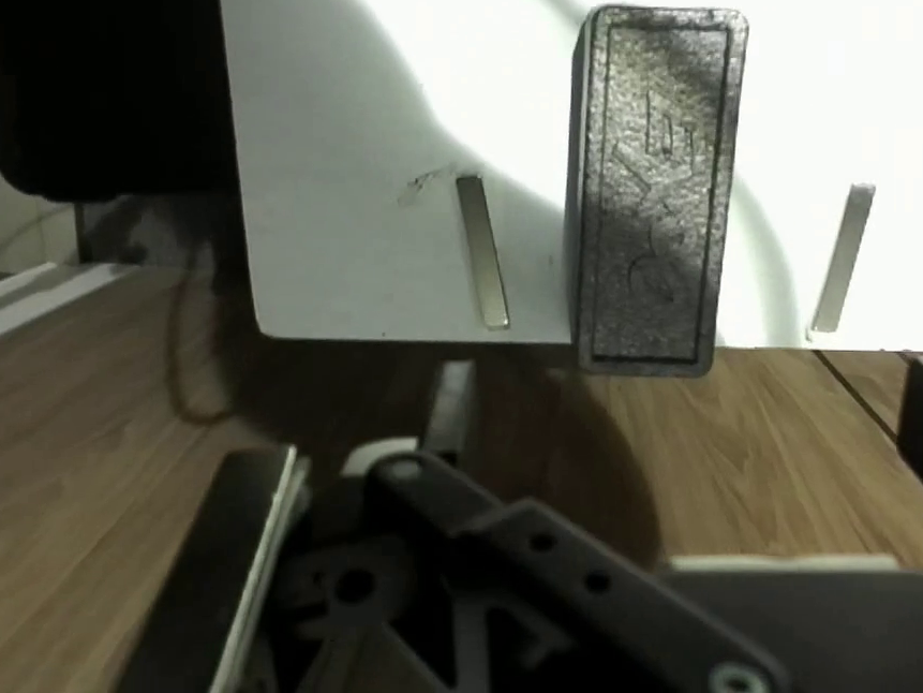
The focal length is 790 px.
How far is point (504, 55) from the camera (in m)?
0.284
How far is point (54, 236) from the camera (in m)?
1.179
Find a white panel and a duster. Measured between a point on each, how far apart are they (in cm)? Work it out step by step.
White panel: pixel (351, 242), depth ≈ 30.7 cm
Duster: pixel (658, 188), depth ≈ 27.3 cm
Offset in the image plane ≈ 11.7 cm
Depth offset = 30.7 − 27.3 = 3.4 cm
Total distance = √(offset in the image plane² + depth offset²) = √(11.7² + 3.4²) = 12.2 cm
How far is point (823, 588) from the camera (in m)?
0.093
